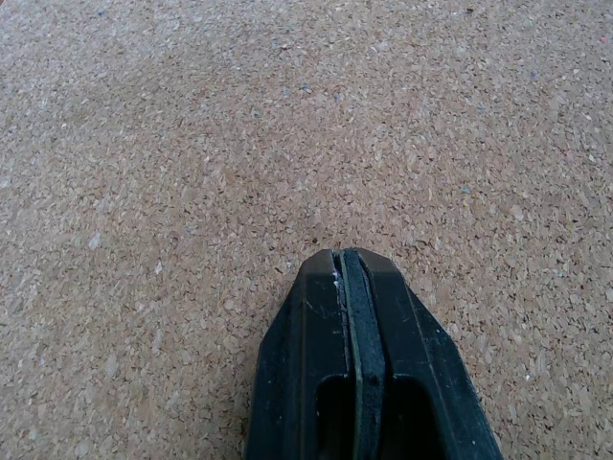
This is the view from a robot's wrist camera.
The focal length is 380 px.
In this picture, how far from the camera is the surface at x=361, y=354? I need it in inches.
approximately 2.4 inches
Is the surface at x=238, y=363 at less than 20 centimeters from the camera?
yes
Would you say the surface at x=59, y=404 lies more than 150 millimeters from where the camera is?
no
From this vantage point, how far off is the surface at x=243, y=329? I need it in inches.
approximately 4.0 inches
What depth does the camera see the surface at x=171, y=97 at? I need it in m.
approximately 0.139 meters
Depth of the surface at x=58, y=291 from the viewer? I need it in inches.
approximately 4.4 inches
